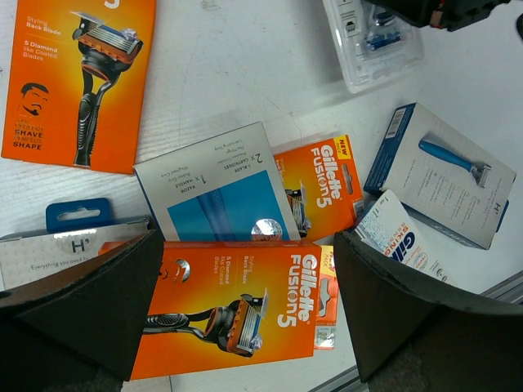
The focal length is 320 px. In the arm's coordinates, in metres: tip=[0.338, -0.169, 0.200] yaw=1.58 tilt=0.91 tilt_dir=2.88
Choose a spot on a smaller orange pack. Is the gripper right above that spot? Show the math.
Smaller orange pack: pixel (319, 173)
Going straight down, the gripper lands at: (207, 217)
Offset right in the picture ≈ 0.122 m
Offset up in the picture ≈ 0.042 m
Picture right, in the arm's axes = (cos(yaw), sin(yaw)) = (cos(1.58), sin(1.58)) = (-0.009, 1.000)
Picture up, in the arm's axes = (-sin(yaw), cos(yaw)) = (-1.000, -0.009)
Move = offset right * picture right + offset up * picture up = 0.122 * (-0.009, 1.000) + 0.042 * (-1.000, -0.009) = (-0.043, 0.122) m
New position = tip + move = (0.338, -0.169) + (-0.043, 0.122) = (0.295, -0.047) m
Length of the move = sqrt((-0.043)^2 + 0.122^2) = 0.129 m
Lined up (within 0.02 m)? 0.129 >= 0.02, so no
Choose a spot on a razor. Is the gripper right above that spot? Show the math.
Razor: pixel (480, 171)
Going straight down, the gripper lands at: (207, 217)
Offset right in the picture ≈ 0.343 m
Offset up in the picture ≈ 0.051 m
Picture right, in the arm's axes = (cos(yaw), sin(yaw)) = (cos(1.58), sin(1.58)) = (-0.009, 1.000)
Picture up, in the arm's axes = (-sin(yaw), cos(yaw)) = (-1.000, -0.009)
Move = offset right * picture right + offset up * picture up = 0.343 * (-0.009, 1.000) + 0.051 * (-1.000, -0.009) = (-0.054, 0.343) m
New position = tip + move = (0.338, -0.169) + (-0.054, 0.343) = (0.284, 0.174) m
Length of the move = sqrt((-0.054)^2 + 0.343^2) = 0.347 m
Lined up (within 0.02 m)? 0.347 >= 0.02, so no
